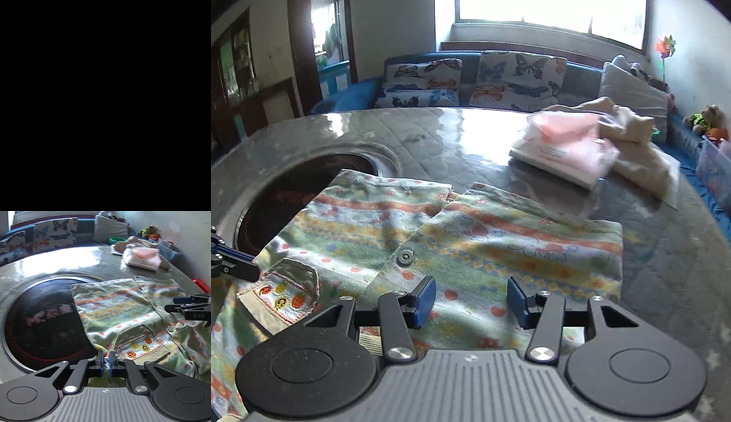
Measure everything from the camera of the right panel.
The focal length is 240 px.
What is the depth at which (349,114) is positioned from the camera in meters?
0.485

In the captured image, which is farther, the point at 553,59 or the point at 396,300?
the point at 553,59

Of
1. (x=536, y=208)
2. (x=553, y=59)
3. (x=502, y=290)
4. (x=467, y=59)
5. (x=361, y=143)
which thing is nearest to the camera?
(x=502, y=290)

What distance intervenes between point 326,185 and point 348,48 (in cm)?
223.1

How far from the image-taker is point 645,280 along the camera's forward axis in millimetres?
169

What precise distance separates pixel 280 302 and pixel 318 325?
0.133 metres

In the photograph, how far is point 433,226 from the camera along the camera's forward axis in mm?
196

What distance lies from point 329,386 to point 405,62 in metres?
2.054

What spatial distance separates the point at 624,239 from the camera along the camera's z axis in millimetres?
205

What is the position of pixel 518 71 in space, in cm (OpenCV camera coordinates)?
(32.1, -104.8, 139.0)

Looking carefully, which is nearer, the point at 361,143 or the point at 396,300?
the point at 396,300

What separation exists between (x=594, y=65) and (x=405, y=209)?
224.4cm

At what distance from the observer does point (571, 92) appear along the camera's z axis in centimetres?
144.5

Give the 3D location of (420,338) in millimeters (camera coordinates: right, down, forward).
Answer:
(-30, 66, 127)

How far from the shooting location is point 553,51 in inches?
62.95

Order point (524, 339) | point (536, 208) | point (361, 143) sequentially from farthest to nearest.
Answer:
point (361, 143)
point (536, 208)
point (524, 339)

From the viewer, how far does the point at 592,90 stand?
1410 mm

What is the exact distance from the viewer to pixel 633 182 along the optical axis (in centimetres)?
27.9

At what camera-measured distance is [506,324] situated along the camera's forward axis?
133 mm

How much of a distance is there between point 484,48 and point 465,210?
2.051 metres

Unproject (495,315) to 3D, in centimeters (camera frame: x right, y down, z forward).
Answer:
(1.5, 5.5, 13.7)

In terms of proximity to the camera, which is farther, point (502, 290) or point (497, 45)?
point (497, 45)

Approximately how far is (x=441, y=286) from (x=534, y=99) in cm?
163.3
